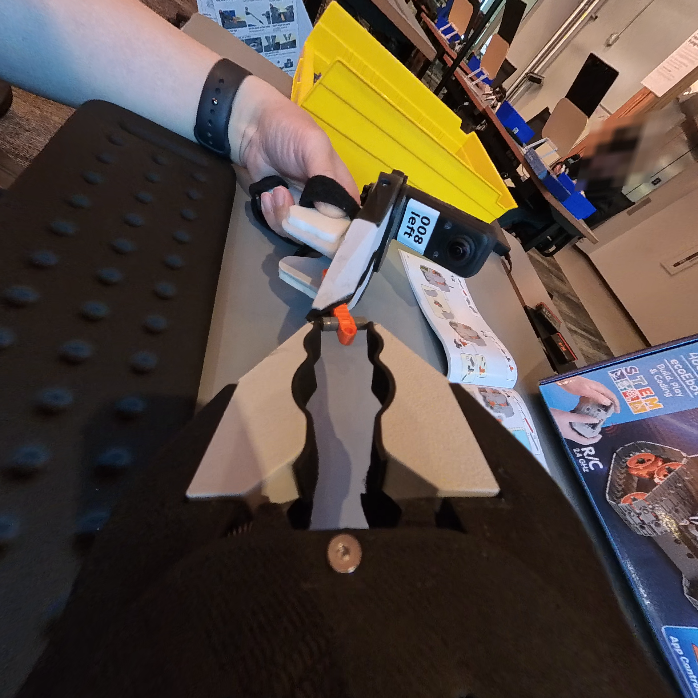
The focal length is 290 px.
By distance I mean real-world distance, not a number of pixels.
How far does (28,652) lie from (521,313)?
59.4 centimetres

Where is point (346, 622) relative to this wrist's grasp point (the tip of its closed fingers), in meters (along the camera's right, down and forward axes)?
(0.001, 0.053, -0.111)

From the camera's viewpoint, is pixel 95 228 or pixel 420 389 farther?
pixel 95 228

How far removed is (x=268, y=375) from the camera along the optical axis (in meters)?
0.10

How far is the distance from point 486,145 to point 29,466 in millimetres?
3142

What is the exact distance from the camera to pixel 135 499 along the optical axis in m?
0.06

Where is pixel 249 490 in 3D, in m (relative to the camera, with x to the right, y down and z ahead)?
(-0.022, 0.031, 0.064)

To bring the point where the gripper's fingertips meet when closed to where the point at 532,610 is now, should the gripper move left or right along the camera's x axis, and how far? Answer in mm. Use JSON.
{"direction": "right", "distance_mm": 29}

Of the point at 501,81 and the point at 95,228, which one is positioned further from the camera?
the point at 501,81

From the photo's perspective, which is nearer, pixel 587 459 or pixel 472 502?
pixel 472 502

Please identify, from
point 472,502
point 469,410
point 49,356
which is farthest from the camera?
point 49,356

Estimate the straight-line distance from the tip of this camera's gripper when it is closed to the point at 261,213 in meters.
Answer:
0.15

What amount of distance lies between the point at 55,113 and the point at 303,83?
127.7cm

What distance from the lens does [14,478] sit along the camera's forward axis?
96mm

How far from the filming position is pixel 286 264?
200 millimetres

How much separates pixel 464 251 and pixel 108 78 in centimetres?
28.2

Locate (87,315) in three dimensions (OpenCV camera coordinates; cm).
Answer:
(-11.6, -1.5, 13.0)

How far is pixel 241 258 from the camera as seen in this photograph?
0.22 m

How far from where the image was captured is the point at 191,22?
1.153 feet

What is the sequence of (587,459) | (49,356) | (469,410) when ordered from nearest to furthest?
(469,410), (49,356), (587,459)

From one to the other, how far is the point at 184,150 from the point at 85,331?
0.17m

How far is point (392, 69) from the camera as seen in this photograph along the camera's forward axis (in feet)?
1.38

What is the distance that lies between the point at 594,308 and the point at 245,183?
5.81 meters

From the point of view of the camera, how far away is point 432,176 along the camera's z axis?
0.35m

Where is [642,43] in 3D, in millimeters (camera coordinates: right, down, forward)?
(4225, -4398, 4220)

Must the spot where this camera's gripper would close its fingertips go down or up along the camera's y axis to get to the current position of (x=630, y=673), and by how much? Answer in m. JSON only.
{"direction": "down", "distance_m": 0.058}

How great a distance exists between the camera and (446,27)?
3.36 metres
